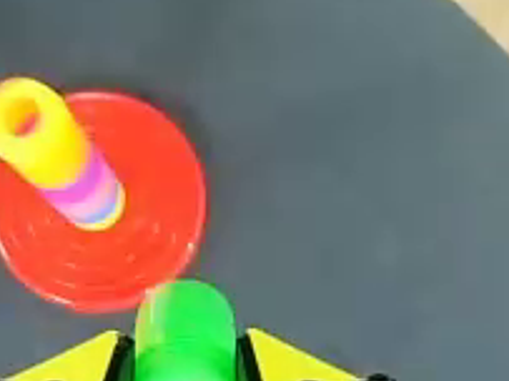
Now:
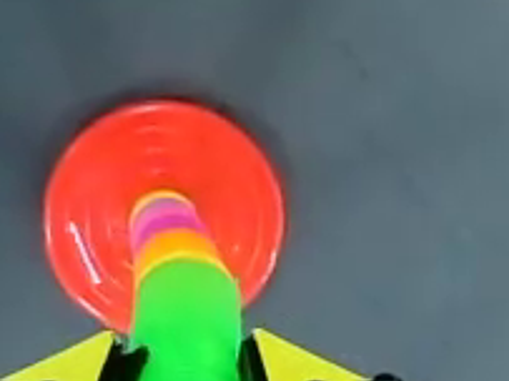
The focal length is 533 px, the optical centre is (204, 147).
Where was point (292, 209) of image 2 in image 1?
[223, 183]
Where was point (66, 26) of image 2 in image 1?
[12, 42]
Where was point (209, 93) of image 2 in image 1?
[136, 86]
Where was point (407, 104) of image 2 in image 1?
[321, 79]
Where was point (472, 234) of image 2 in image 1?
[412, 196]
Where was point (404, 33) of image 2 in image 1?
[310, 20]
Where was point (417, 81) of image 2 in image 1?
[328, 59]
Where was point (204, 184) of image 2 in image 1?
[133, 157]
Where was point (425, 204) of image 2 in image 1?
[355, 169]
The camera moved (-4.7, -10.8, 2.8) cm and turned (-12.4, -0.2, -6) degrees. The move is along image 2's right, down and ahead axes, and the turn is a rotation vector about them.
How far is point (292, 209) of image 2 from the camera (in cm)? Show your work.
In image 1: (223, 183)
Lens distortion: small
Corrected for the turn = (223, 183) rotated by (12.4, 0.2, 6) degrees = (227, 69)
Parallax in y = 69 - 209 = -140 px
Pixels from centre = 69 - 147 = -78 px
Depth = (focal length * move down - pixels from centre * move ahead) / parallax = (533 * (-10.8) - (-78) * 2.8) / (-140) = (-5756.4 - (-218.4)) / (-140) = -5538 / (-140) = 39.6 cm
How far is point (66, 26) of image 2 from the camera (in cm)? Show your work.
In image 1: (12, 42)
Lens distortion: too large to triangulate
Depth by eye ~ 37.2 cm
